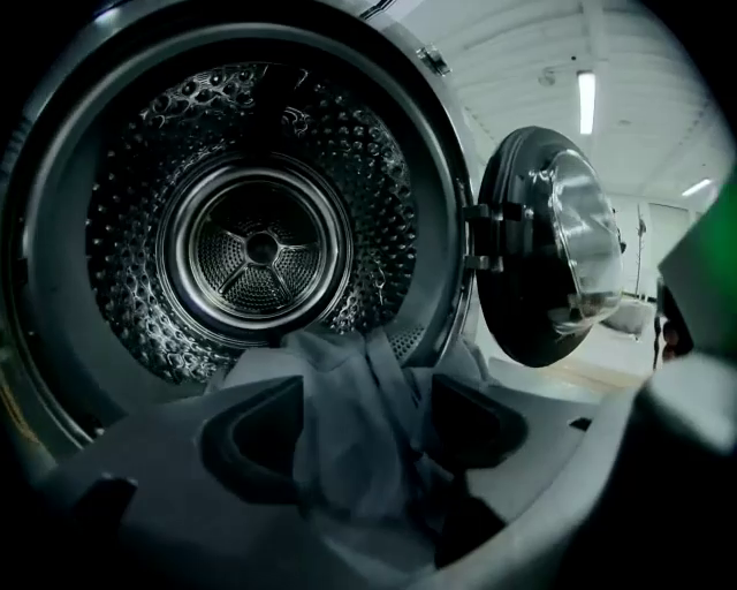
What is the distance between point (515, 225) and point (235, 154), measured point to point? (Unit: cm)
63.9 cm
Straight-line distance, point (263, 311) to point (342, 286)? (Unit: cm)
27.0 cm
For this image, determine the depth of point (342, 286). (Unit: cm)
59.2 cm
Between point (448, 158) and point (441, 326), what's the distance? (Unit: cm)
22.3 cm
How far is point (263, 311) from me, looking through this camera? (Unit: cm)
48.4 cm
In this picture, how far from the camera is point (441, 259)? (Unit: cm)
22.0 cm
